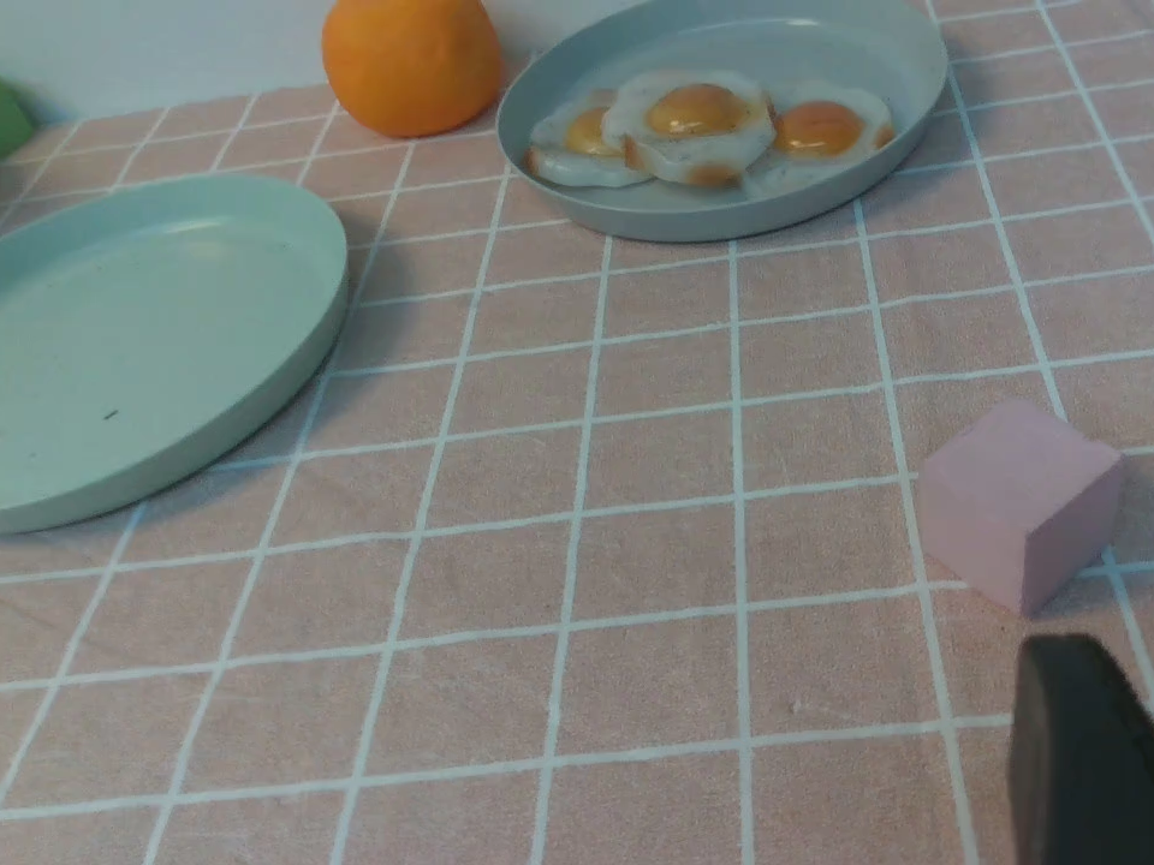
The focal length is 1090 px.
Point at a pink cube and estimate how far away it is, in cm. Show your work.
Location: (1018, 490)
Edges: (942, 448), (1096, 554)
Size in the image = sqrt((1096 - 942)^2 + (554 - 448)^2) = 187 px
Real size: about 4.7 cm
Distance from the camera = focal length * real size / size in the image = 1090 * 4.7 / 187 = 27.4 cm
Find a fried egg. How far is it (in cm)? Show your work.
Location: (686, 118)
Edges: (604, 128), (773, 128)
Size in the image = 773 - 604 = 169 px
Real size: about 6.9 cm
Distance from the camera = focal length * real size / size in the image = 1090 * 6.9 / 169 = 44.5 cm
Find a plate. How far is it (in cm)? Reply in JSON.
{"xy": [147, 310], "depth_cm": 42.3}
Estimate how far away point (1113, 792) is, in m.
0.084
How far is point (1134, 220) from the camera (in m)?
0.373
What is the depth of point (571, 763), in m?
0.261
